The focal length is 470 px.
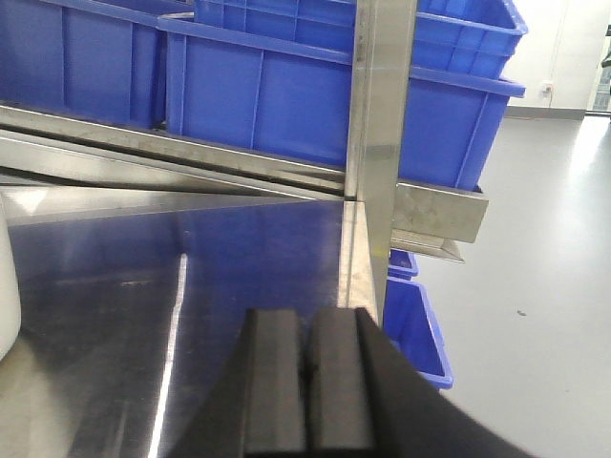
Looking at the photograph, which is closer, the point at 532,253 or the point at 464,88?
the point at 464,88

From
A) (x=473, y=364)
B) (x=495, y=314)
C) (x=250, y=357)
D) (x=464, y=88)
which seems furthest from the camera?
(x=495, y=314)

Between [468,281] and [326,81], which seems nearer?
[326,81]

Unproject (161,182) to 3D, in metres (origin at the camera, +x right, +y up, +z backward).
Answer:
(-0.184, 0.040, -0.612)

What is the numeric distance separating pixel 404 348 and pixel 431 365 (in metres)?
0.19

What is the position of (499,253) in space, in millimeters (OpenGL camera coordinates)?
(982, -201, -2398)

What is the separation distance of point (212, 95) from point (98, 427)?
0.45m

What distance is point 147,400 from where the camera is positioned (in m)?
0.28

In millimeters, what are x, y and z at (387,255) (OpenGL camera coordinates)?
(106, -54, -611)

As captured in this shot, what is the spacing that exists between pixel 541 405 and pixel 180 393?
1.51m

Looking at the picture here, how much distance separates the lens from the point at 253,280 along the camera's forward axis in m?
0.40

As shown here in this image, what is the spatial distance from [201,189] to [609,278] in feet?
7.34

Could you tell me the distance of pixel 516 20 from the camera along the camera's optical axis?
562 mm

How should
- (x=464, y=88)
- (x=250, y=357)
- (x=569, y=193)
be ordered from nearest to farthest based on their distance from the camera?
(x=250, y=357)
(x=464, y=88)
(x=569, y=193)

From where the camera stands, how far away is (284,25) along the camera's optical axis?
1.917 feet

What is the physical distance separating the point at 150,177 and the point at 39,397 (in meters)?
0.37

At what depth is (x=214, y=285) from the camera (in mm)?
387

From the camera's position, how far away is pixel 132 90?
67.9 centimetres

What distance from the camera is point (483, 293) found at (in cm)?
204.1

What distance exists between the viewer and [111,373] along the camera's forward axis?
0.29 meters

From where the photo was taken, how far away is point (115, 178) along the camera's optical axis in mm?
611

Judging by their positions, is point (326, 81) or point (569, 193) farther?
point (569, 193)

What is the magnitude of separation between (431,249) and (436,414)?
694 mm
